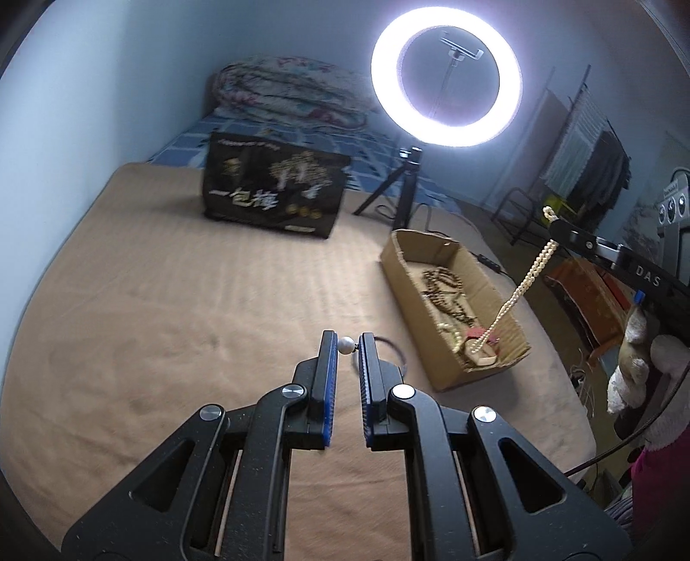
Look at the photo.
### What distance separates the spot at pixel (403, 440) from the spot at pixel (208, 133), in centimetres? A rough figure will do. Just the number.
100

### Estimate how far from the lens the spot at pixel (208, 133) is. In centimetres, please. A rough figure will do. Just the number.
74

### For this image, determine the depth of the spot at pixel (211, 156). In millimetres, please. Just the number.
348

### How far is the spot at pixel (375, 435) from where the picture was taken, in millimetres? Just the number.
66

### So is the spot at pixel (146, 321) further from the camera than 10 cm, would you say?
Yep

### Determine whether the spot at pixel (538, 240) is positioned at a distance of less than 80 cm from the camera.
Nope

